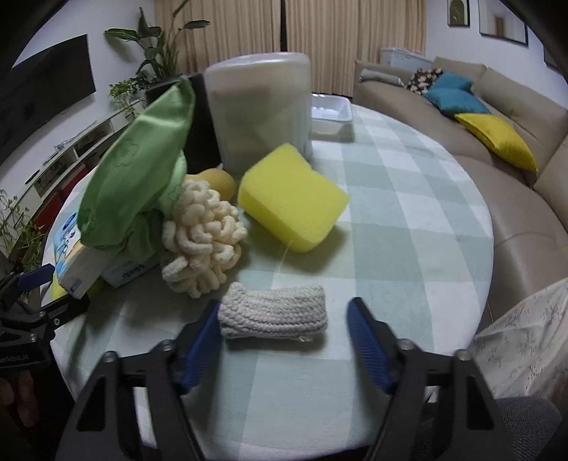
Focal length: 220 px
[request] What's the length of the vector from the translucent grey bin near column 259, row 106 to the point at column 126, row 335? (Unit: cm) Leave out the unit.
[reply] 19.9
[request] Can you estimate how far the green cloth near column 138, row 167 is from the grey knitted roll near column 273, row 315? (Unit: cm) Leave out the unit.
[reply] 9.4
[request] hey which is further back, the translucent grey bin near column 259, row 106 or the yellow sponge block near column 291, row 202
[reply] translucent grey bin
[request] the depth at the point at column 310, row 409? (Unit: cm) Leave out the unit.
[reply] 8.5
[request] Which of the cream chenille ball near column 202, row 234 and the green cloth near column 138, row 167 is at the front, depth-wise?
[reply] green cloth
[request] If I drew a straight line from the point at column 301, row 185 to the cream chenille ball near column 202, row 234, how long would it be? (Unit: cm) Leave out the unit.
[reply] 7.0
